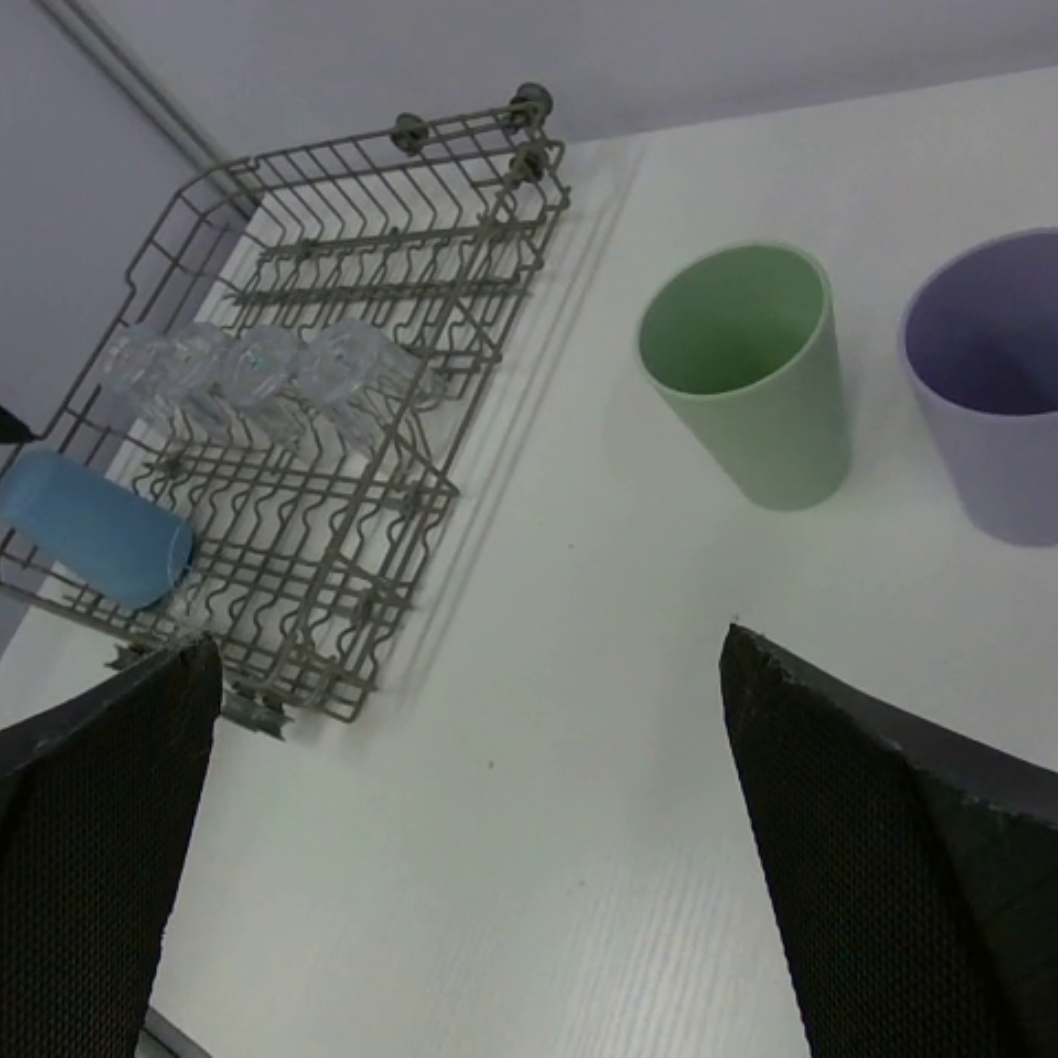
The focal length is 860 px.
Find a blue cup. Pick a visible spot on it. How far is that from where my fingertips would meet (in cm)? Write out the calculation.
Where the fingertips would meet: pixel (467, 651), depth ≈ 14.9 cm
Blue cup: pixel (126, 545), depth ≈ 64.8 cm
Ahead = object depth - fingertip depth = 64.8 - 14.9 = 49.9 cm
Right of the fingertips ≈ -26.4 cm
Down from the fingertips ≈ -1.0 cm
Distance = sqrt(ahead^2 + right^2 + down^2) = sqrt(49.9^2 + (-26.4)^2 + (-1.0)^2) = 56.5 cm
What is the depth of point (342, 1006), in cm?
45.9
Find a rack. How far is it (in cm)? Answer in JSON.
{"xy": [411, 225], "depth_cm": 76.2}
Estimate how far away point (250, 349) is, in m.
0.63
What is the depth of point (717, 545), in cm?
47.3
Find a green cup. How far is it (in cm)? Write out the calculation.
Location: (739, 353)
Edge pixels: (726, 251), (757, 502)
Size in pixels = sqrt((757 - 726)^2 + (502 - 251)^2) = 253 px
Physical size ≈ 13.1 cm
Distance from the camera = focal length * physical size / size in pixels = 860 * 13.1 / 253 = 44.5 cm
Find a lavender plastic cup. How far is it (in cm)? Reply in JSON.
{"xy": [1039, 340], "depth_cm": 35.8}
